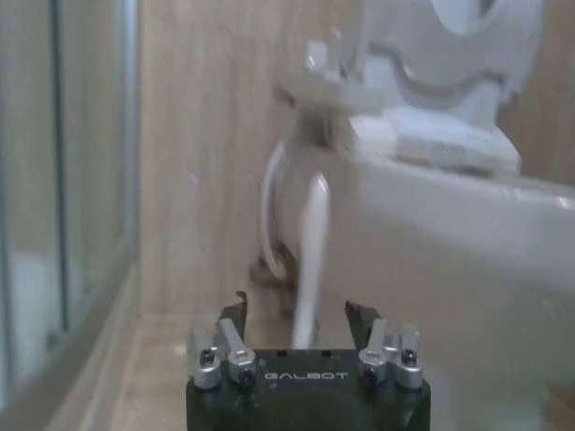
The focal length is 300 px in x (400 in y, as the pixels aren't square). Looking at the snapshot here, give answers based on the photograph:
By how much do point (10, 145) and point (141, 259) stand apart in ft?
1.395

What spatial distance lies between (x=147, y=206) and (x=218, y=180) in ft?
0.555

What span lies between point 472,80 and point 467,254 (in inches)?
14.19

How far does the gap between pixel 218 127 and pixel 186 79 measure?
4.19 inches

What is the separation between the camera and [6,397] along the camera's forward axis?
27.5 cm

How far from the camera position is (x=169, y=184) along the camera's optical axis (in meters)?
0.708

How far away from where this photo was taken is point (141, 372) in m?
0.500

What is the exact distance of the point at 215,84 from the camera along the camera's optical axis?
0.713 meters

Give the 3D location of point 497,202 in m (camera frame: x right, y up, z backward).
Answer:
(0.217, 0.010, -0.312)

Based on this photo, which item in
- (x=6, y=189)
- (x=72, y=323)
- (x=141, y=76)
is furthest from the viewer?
(x=141, y=76)

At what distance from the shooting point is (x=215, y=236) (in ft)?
2.481

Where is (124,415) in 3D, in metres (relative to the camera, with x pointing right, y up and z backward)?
(-0.234, -0.214, -0.425)

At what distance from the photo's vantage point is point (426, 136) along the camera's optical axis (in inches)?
21.60

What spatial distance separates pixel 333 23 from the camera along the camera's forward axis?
788 millimetres

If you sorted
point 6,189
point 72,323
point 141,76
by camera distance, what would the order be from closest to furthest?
point 6,189 < point 72,323 < point 141,76

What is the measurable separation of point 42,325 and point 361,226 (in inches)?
15.67

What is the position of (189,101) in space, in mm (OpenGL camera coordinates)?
(-229, 197, -700)

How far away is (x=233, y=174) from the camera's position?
0.752m

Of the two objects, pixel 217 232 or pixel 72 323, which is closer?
pixel 72 323

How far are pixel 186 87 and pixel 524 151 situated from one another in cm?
91.0

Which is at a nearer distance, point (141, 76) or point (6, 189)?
point (6, 189)

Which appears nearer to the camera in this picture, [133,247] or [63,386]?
[63,386]

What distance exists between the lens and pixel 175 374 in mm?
510
